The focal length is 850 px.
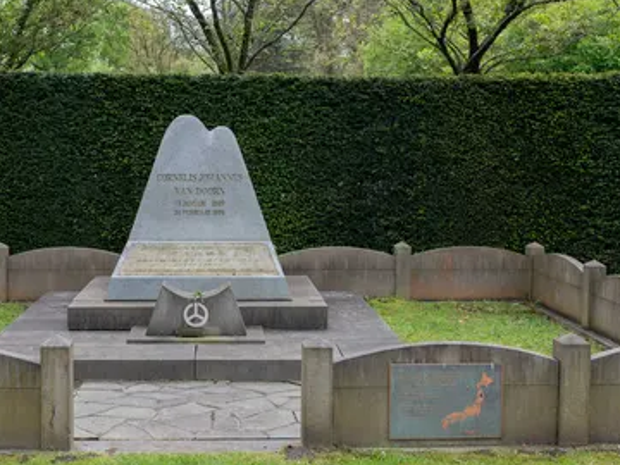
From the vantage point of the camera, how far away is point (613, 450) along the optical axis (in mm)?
7503

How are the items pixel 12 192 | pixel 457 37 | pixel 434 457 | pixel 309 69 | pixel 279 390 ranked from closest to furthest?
pixel 434 457 < pixel 279 390 < pixel 12 192 < pixel 457 37 < pixel 309 69

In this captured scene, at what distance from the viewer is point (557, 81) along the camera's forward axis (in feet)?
52.3

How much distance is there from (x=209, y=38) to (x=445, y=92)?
24.7 ft

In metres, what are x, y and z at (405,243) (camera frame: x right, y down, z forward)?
(1.72, 0.20, 15.67)

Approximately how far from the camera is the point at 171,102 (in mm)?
15624

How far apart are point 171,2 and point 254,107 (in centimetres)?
726

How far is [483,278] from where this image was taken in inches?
606

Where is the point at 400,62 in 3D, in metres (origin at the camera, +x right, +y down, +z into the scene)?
(2.93, -5.54, 27.97)

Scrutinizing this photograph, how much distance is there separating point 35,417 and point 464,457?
3.58m

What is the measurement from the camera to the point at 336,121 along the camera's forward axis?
52.5ft

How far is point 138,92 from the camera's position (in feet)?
51.0

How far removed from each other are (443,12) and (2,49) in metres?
11.2

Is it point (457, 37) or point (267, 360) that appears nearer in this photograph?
point (267, 360)

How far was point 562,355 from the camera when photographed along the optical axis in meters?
7.40

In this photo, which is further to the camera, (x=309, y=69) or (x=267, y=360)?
(x=309, y=69)

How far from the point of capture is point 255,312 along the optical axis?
11812 mm

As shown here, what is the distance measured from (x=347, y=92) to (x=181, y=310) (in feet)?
22.7

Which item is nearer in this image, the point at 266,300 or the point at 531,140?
the point at 266,300

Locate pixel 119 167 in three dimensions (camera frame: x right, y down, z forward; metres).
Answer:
(-3.53, -1.20, 15.57)

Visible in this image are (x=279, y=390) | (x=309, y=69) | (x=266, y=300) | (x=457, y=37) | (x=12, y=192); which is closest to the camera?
(x=279, y=390)

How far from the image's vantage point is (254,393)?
30.1 ft

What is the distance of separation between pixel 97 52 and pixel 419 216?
2240cm
